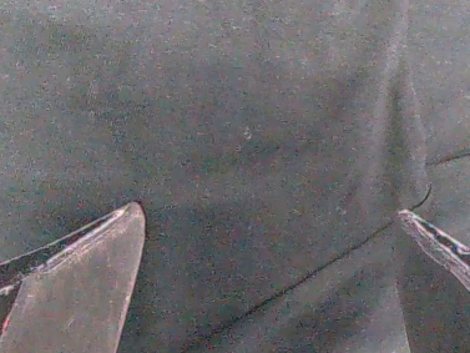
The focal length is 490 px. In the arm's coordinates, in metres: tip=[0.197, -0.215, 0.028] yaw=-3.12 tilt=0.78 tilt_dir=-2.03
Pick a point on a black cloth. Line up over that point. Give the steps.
Black cloth: pixel (226, 46)
Going straight down, the gripper lands at: (243, 204)
Gap right in the picture ≈ -0.006 m
Gap up in the picture ≈ 0.052 m
Picture right, in the arm's axes = (cos(yaw), sin(yaw)) = (cos(-3.12), sin(-3.12)) = (-1.000, -0.022)
Picture up, in the arm's axes = (-sin(yaw), cos(yaw)) = (0.022, -1.000)
Move = gap right × picture right + gap up × picture up = -0.006 × (-1.000, -0.022) + 0.052 × (0.022, -1.000) = (0.007, -0.052) m
Target = tip + move = (0.197, -0.215) + (0.007, -0.052) = (0.204, -0.267) m
Length of the move = √(0.007² + (-0.052)²) = 0.052 m
Already lined up (within 0.02 m)? 0.052 ≥ 0.02, so no
